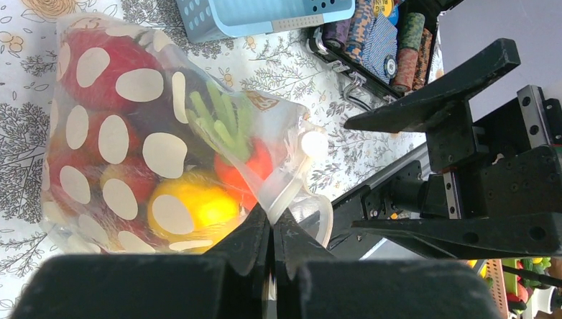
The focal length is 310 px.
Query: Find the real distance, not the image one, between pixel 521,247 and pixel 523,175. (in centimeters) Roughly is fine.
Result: Approx. 5 cm.
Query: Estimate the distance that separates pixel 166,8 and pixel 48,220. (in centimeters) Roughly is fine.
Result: Approx. 24 cm.
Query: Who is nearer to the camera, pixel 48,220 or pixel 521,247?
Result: Pixel 521,247.
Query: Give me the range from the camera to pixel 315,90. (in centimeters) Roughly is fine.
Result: Approx. 48 cm.
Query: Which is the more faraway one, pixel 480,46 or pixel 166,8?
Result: Pixel 480,46.
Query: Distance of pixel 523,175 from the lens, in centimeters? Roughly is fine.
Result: Approx. 19 cm.
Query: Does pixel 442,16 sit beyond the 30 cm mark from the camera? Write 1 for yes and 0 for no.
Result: 1
